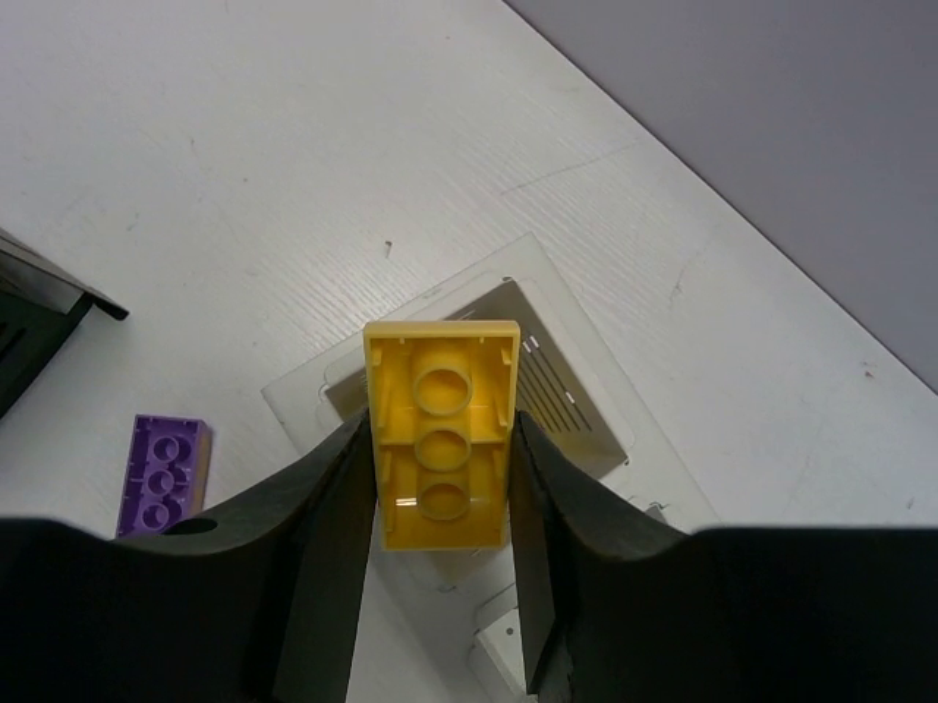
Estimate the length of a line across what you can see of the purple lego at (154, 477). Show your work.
True span ≈ 3.6 cm
Endpoints: (126, 473), (204, 485)
Span in pixels = √((204 - 126)² + (485 - 473)²) = 79 px
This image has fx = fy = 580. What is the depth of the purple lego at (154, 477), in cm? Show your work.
Distance from the camera = focal length × true span / span in pixels = 580 × 3.6 / 79 = 26.4 cm
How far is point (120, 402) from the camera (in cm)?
30.0
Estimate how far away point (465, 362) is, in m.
0.135
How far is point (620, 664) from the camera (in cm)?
6.0
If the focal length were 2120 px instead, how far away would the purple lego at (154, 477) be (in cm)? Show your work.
Distance from the camera = focal length × true span / span in pixels = 2120 × 3.6 / 79 = 96.6 cm
